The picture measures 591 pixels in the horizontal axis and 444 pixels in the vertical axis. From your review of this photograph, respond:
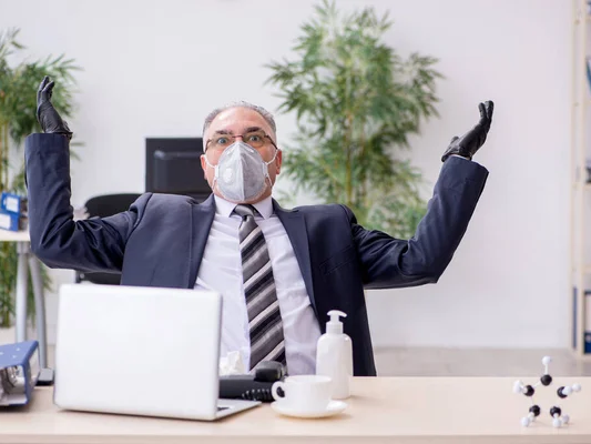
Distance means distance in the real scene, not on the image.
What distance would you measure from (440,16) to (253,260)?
3590 mm

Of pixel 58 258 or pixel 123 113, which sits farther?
pixel 123 113

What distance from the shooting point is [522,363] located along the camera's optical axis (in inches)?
206

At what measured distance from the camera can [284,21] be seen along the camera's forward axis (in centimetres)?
557

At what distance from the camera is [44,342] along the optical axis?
459cm

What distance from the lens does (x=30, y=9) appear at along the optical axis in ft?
18.2

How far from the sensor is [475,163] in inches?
85.5

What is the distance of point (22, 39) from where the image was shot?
5561mm

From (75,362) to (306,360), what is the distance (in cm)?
85

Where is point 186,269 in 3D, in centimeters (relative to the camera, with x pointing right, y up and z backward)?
(-26, -11, -232)

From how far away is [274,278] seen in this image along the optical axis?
2.35m

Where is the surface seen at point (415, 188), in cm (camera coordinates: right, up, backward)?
(70, 20, -561)

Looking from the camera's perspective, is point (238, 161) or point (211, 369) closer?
point (211, 369)

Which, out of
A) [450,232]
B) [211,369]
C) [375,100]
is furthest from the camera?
[375,100]

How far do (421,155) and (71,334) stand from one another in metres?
4.27

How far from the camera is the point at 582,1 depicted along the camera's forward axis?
5271 mm

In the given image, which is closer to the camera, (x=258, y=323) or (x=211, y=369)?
(x=211, y=369)

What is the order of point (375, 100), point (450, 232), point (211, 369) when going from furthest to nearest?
point (375, 100)
point (450, 232)
point (211, 369)

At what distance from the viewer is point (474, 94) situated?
561cm

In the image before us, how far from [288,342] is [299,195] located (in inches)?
134

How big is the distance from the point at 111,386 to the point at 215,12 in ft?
14.1

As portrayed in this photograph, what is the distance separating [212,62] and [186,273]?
346cm

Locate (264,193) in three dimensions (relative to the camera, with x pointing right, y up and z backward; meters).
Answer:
(-0.08, 0.07, -2.47)
